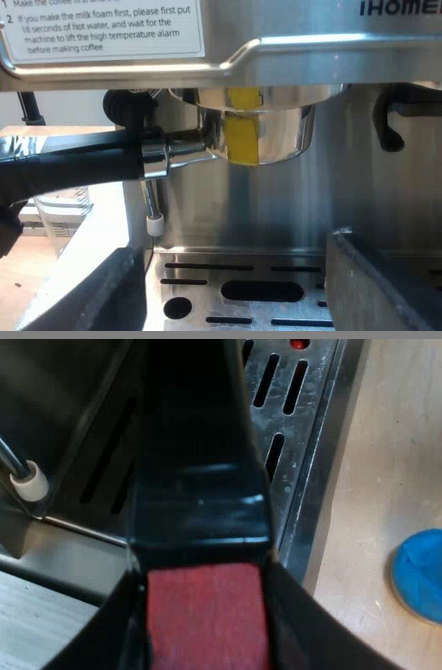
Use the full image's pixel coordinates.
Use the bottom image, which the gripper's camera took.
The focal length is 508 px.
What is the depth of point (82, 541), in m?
0.236
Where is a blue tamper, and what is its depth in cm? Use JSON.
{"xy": [421, 573], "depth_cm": 26.0}
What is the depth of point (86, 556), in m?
0.234
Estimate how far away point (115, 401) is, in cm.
27.0
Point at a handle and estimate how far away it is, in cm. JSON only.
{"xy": [193, 435], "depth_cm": 10.2}
